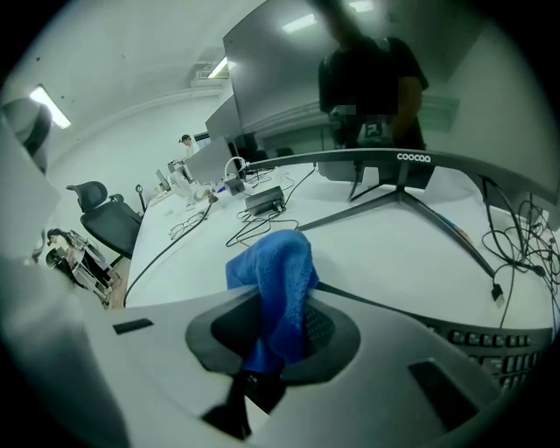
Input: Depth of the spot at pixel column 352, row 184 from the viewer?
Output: The spot at pixel column 352, row 184 sits about 336 millimeters away.
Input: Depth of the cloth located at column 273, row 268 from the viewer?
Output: The cloth located at column 273, row 268 sits about 93 millimeters away.
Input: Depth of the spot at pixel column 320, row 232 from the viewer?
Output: The spot at pixel column 320, row 232 sits about 220 millimeters away.
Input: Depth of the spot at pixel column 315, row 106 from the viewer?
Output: The spot at pixel column 315, row 106 sits about 154 millimeters away.
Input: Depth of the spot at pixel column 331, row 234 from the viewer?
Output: The spot at pixel column 331, row 234 sits about 208 millimeters away.
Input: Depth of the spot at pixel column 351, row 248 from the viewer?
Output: The spot at pixel column 351, row 248 sits about 175 millimeters away.
